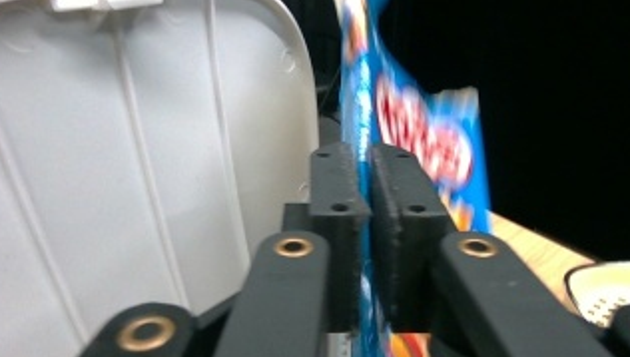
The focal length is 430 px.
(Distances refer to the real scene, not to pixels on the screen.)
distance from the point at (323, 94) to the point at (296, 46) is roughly one thousand nine hundred sixty-six millimetres
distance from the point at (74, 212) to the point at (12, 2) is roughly forty-seven millimetres
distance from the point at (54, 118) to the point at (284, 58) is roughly eighty-eight millimetres
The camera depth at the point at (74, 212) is one hundred six millimetres.
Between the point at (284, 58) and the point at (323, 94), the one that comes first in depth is the point at (284, 58).
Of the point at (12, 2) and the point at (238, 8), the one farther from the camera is the point at (238, 8).
